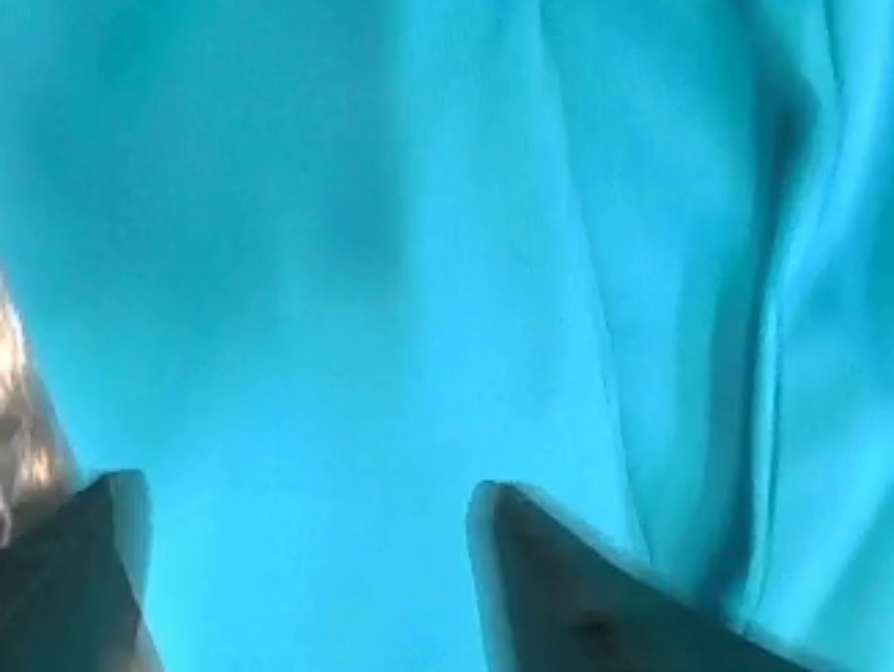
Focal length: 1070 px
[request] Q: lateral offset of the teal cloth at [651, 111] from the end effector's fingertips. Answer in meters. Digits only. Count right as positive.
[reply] 0.054
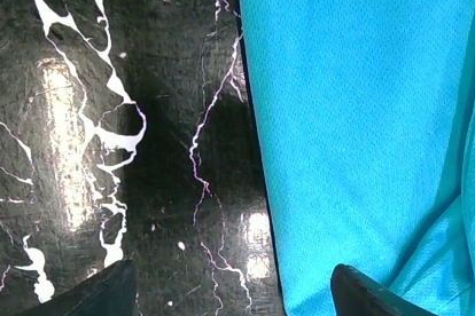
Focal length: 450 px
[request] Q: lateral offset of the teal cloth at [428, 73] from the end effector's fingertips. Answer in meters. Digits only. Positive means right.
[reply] 0.079
